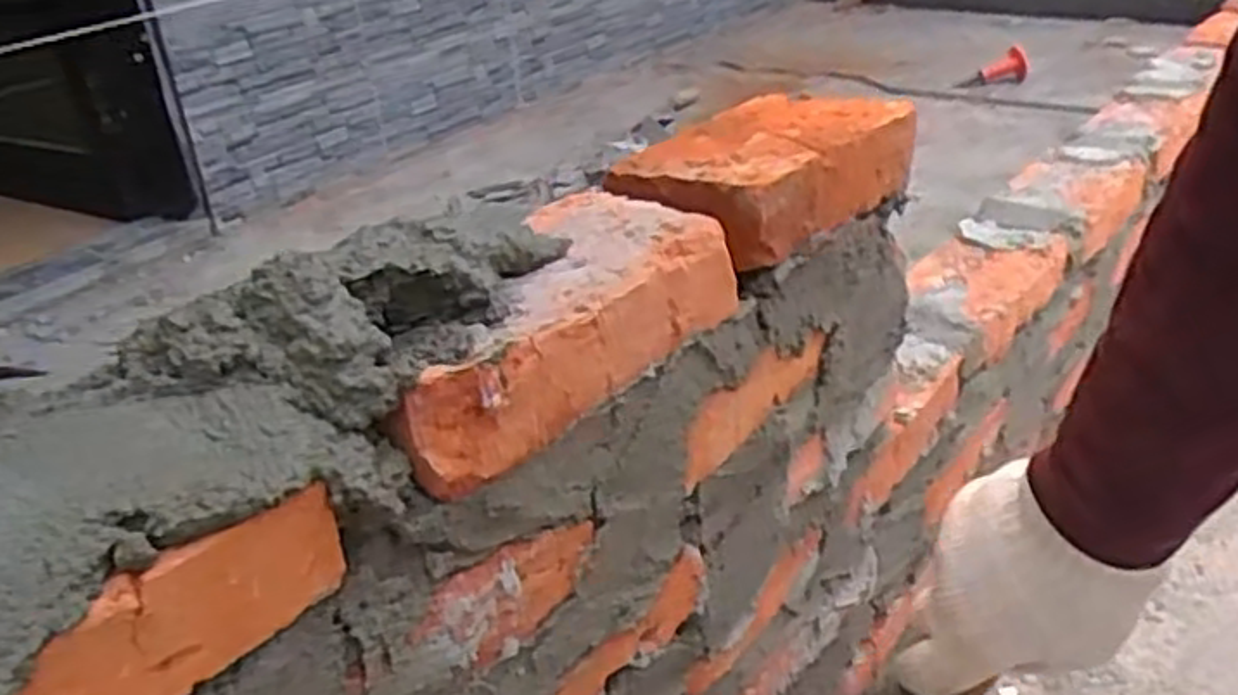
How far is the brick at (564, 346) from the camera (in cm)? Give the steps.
Opposite edges: (398, 444), (716, 219)
Actual size ~ 17.2 cm
Size in the image = sqrt((716 - 398)**2 + (444 - 219)**2) = 390 px
Focal length ~ 1070 px
Depth = focal length * actual size / size in the image = 1070 * 17.2 / 390 = 47.2 cm
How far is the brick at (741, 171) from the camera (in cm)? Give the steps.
Opposite edges: (603, 183), (915, 109)
Actual size ~ 17.9 cm
Size in the image = sqrt((915 - 603)**2 + (183 - 109)**2) = 321 px
Depth = focal length * actual size / size in the image = 1070 * 17.9 / 321 = 59.7 cm
